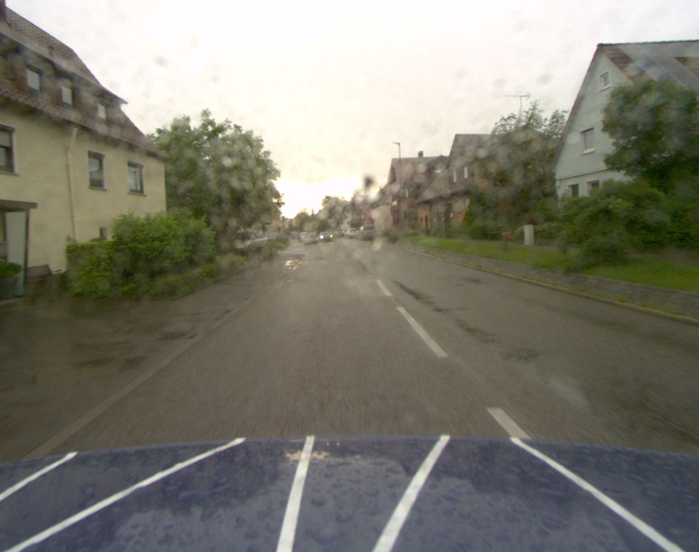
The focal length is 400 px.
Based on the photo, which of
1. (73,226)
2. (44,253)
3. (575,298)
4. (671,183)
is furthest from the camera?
(671,183)

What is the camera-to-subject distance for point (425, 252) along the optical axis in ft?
70.4

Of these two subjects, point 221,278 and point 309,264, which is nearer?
point 221,278

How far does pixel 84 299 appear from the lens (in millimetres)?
9090

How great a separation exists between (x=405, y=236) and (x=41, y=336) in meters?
28.7

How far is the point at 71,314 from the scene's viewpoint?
8152 millimetres

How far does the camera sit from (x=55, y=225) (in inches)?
426

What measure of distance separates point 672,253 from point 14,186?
60.5 ft

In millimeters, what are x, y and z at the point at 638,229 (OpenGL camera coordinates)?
(6450, 1103, -9656)

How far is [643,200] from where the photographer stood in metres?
9.45

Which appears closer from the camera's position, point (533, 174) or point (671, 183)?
point (671, 183)

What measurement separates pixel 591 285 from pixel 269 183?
21.7 meters

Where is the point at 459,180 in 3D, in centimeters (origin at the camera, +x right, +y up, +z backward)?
(920, 828, -3477)

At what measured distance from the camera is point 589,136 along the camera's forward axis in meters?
20.5

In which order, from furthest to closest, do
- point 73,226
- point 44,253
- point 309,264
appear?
point 309,264, point 73,226, point 44,253

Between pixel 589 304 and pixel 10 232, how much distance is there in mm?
13255

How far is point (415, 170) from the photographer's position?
2086 inches

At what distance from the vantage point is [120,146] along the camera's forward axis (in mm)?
13774

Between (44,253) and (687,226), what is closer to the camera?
(44,253)

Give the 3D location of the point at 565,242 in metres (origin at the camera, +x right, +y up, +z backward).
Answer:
(5.26, 0.86, -10.43)

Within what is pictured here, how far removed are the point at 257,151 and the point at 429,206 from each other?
76.6ft

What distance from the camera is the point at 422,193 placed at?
51.8 meters

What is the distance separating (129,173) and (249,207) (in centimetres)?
782
